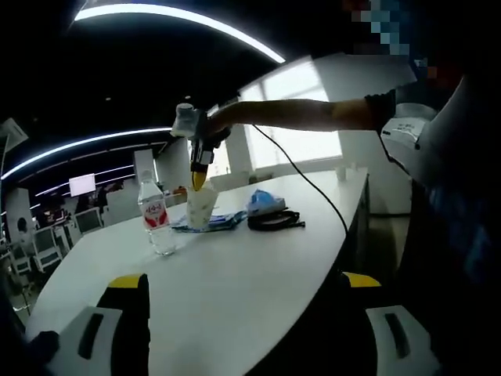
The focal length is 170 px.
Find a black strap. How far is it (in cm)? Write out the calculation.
Pixel: (279, 221)
Edges: (248, 224), (299, 217)
Apparent size = sqrt((299 - 248)**2 + (224 - 217)**2) = 51 px
Actual size ~ 11.7 cm
Distance = focal length * actual size / apparent size = 170 * 11.7 / 51 = 39.0 cm
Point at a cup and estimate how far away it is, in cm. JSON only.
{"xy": [200, 203], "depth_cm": 35.1}
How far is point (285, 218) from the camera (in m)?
0.39
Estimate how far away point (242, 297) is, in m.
0.16
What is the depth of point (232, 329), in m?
0.12
